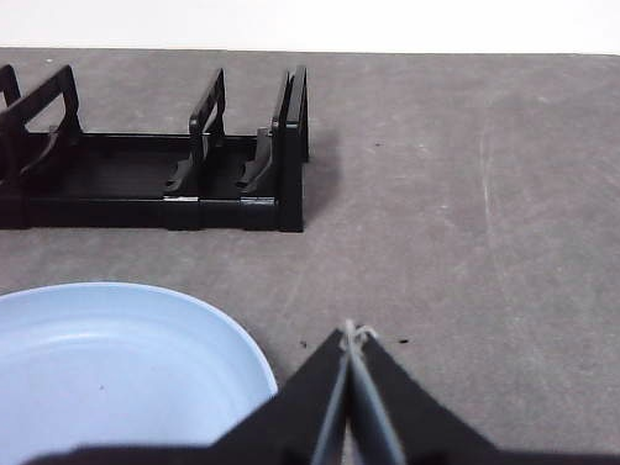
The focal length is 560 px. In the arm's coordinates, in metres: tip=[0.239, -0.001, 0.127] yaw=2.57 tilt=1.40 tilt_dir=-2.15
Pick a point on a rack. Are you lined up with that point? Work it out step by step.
Rack: pixel (136, 162)
Going straight down, the gripper lands: below the picture
Error right in the picture ≈ -0.168 m
Error up in the picture ≈ 0.313 m
Picture right, in the arm's axes = (cos(yaw), sin(yaw)) = (cos(2.57), sin(2.57)) = (-0.841, 0.541)
Picture up, in the arm's axes = (-sin(yaw), cos(yaw)) = (-0.541, -0.841)
Move = error right × picture right + error up × picture up = -0.168 × (-0.841, 0.541) + 0.313 × (-0.541, -0.841) = (-0.028, -0.354) m
New position = tip + move = (0.239, -0.001) + (-0.028, -0.354) = (0.211, -0.355) m
Length of the move = √((-0.028)² + (-0.354)²) = 0.355 m
Lined up (within 0.02 m)? 0.355 ≥ 0.02, so no
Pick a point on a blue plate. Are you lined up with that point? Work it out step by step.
Blue plate: pixel (87, 385)
Going straight down, the gripper lands: below the picture
Error right in the picture ≈ -0.122 m
Error up in the picture ≈ 0.099 m
Picture right, in the arm's axes = (cos(yaw), sin(yaw)) = (cos(2.57), sin(2.57)) = (-0.841, 0.541)
Picture up, in the arm's axes = (-sin(yaw), cos(yaw)) = (-0.541, -0.841)
Move = error right × picture right + error up × picture up = -0.122 × (-0.841, 0.541) + 0.099 × (-0.541, -0.841) = (0.049, -0.149) m
New position = tip + move = (0.239, -0.001) + (0.049, -0.149) = (0.288, -0.150) m
Length of the move = √(0.049² + (-0.149)²) = 0.157 m
Lined up (within 0.02 m)? 0.157 ≥ 0.02, so no
